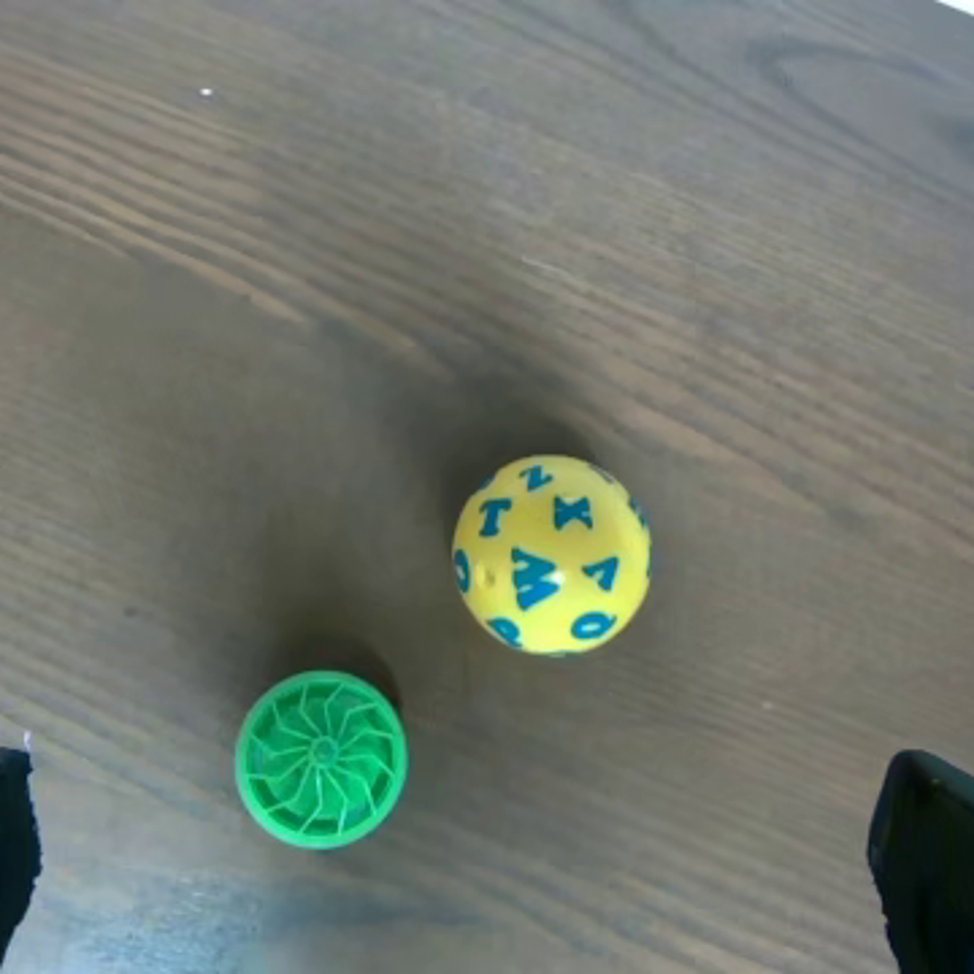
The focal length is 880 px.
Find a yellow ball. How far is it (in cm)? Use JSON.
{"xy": [553, 539], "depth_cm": 26.1}
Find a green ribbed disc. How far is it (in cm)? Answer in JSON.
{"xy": [323, 734], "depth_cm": 26.4}
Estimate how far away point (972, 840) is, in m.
0.081
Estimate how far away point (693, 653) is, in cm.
32.4
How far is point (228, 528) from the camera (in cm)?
31.1
